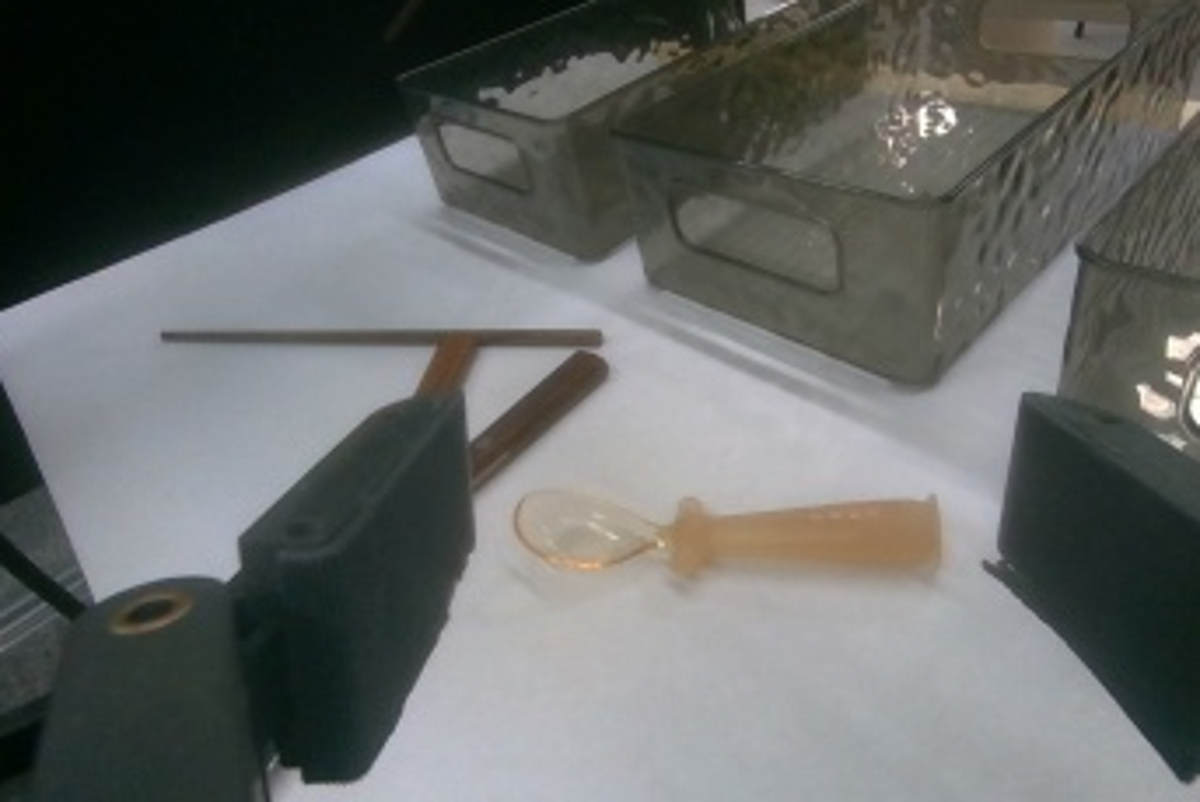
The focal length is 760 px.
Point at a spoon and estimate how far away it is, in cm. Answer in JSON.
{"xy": [582, 530], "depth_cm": 25.6}
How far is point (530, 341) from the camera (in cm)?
34.1
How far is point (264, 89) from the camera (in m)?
0.956
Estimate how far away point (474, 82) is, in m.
0.459
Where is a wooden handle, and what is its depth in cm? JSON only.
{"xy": [883, 534], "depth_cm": 22.2}
